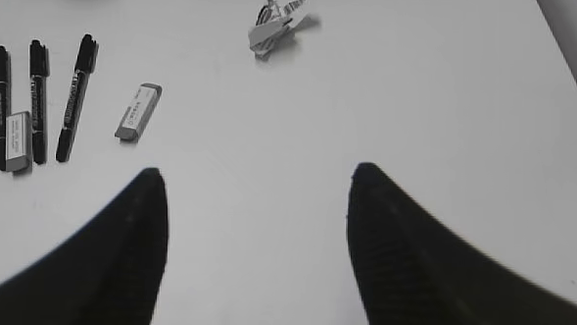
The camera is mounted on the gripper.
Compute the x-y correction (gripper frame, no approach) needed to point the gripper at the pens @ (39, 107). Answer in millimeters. Left: 183 mm, then down: 100 mm.
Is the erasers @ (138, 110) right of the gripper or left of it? Left.
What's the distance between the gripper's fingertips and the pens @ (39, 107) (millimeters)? 348 mm.
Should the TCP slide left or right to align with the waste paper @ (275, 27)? Right.
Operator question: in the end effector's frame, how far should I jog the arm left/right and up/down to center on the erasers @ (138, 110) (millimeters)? Left: 97 mm, then down: 97 mm.
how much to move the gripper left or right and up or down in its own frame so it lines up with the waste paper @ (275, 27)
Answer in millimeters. Right: 19 mm, then down: 43 mm.
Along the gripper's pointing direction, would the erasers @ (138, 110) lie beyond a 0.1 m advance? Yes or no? Yes.
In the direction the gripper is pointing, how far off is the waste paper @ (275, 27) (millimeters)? 323 mm.
